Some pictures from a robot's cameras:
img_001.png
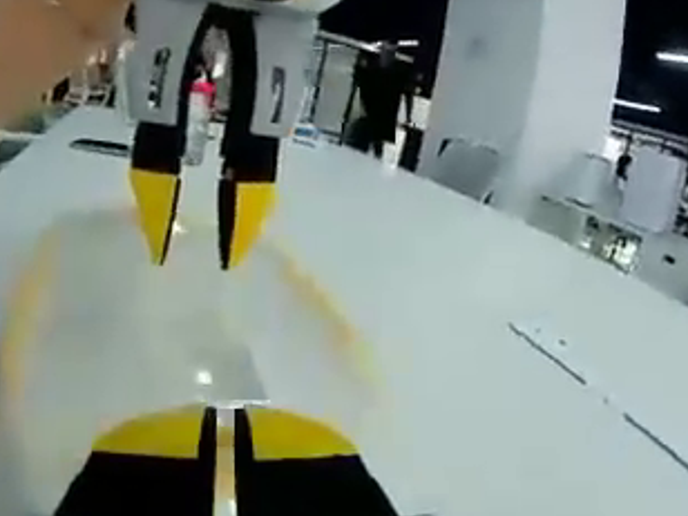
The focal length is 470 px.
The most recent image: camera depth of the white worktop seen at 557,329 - 51.8 cm
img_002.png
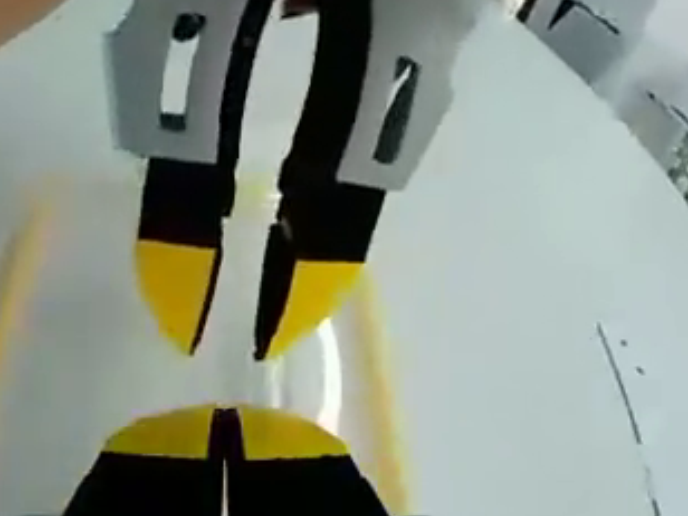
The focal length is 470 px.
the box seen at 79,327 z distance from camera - 21.3 cm
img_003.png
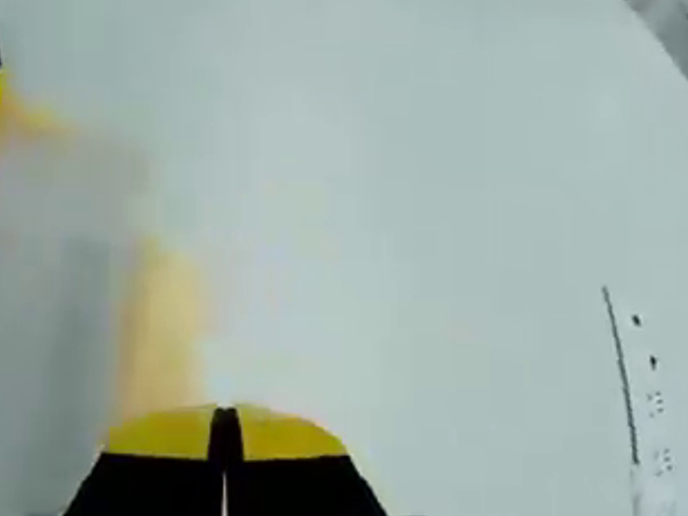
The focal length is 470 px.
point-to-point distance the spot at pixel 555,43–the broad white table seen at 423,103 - 30.8 cm
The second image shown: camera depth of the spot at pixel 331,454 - 9.3 cm
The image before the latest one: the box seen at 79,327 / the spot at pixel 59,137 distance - 16.3 cm
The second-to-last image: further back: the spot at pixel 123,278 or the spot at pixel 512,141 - The spot at pixel 512,141
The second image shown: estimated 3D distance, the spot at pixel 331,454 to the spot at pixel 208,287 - 5.8 cm
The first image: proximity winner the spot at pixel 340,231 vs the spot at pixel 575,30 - The spot at pixel 340,231
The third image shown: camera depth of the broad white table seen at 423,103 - 33.1 cm
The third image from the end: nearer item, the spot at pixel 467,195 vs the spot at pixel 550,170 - The spot at pixel 467,195
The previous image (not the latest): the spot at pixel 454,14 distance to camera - 10.0 cm
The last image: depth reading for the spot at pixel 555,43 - 50.2 cm
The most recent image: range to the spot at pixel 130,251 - 20.1 cm
